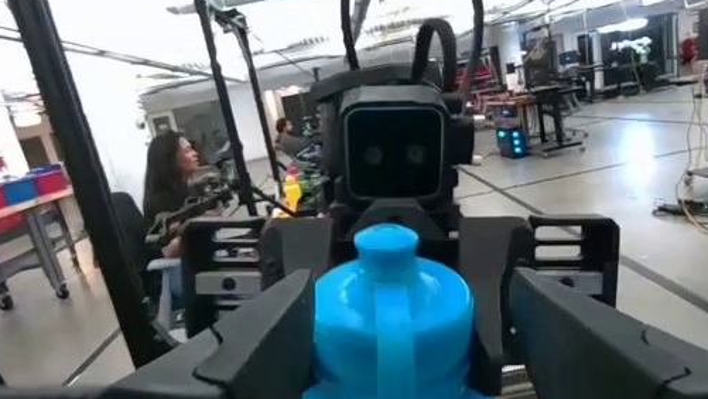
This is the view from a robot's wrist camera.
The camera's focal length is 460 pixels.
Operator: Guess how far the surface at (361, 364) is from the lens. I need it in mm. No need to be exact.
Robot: 107 millimeters
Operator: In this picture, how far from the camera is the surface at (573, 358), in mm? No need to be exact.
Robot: 77 millimeters
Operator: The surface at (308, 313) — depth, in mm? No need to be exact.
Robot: 97 millimeters
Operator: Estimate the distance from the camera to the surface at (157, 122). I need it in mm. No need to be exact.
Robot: 5255 millimeters
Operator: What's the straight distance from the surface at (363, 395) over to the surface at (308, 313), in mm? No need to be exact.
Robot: 28 millimeters
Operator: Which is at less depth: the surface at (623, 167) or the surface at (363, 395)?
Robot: the surface at (363, 395)
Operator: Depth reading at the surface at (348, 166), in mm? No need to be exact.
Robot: 218 millimeters
